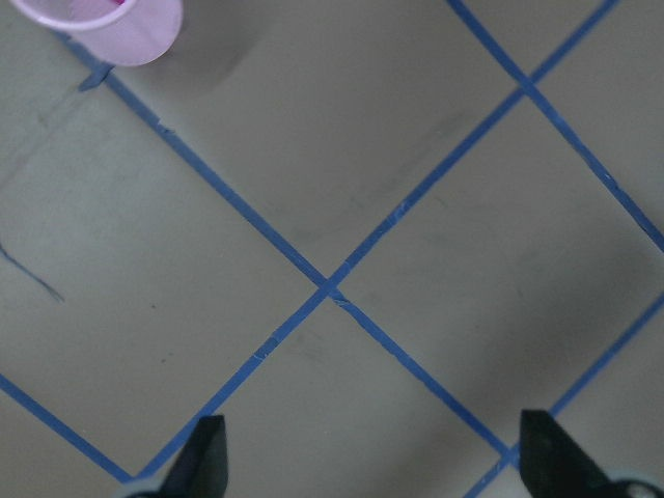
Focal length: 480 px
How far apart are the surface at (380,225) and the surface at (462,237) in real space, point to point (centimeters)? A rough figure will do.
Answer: Best guess: 7 centimeters.
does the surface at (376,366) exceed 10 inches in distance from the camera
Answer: Yes.
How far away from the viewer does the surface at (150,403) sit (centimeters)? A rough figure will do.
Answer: About 41 centimeters.
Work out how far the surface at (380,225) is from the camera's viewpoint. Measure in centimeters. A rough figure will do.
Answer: I'd say 41 centimeters.
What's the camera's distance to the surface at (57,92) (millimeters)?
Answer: About 369 millimeters from the camera.
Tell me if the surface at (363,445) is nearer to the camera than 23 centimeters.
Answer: No.
